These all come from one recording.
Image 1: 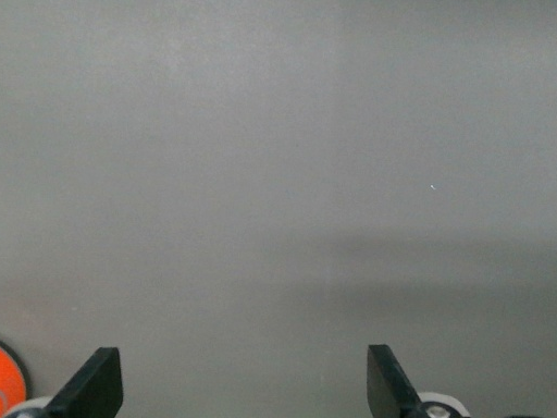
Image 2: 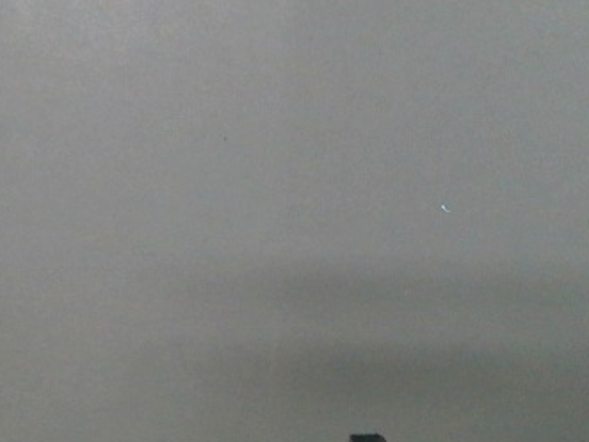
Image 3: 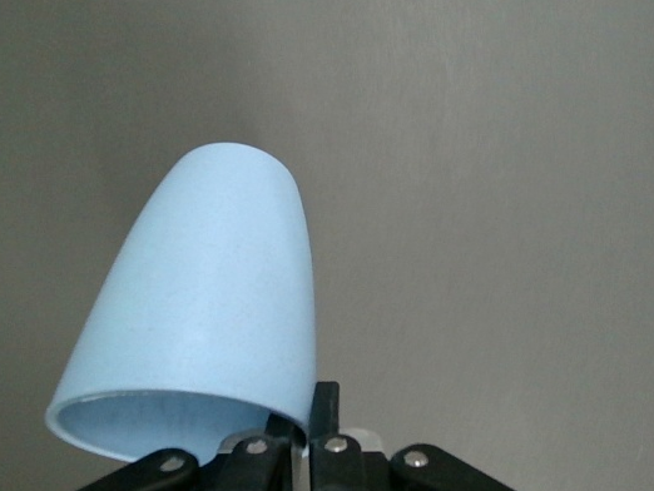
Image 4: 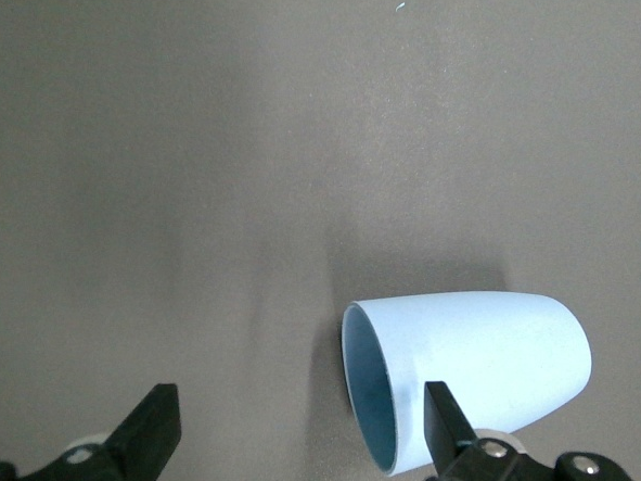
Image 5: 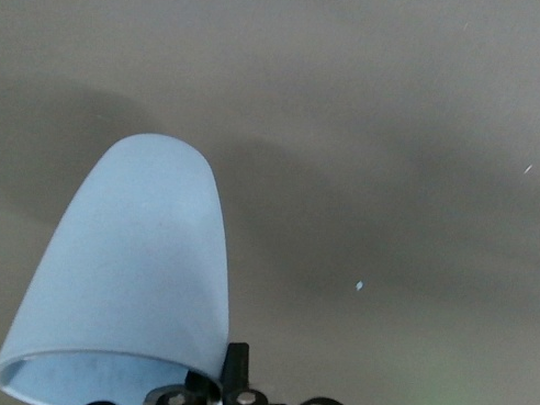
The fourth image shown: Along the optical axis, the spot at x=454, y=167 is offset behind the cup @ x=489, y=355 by 87 millimeters.
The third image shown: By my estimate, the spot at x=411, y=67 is 294 millimeters from the camera.
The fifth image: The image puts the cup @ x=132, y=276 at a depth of 130 millimeters.
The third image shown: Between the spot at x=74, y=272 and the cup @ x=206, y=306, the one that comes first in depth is the cup @ x=206, y=306.
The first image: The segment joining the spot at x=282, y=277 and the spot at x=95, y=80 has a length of 370 millimeters.
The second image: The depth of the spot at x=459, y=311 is 617 millimeters.
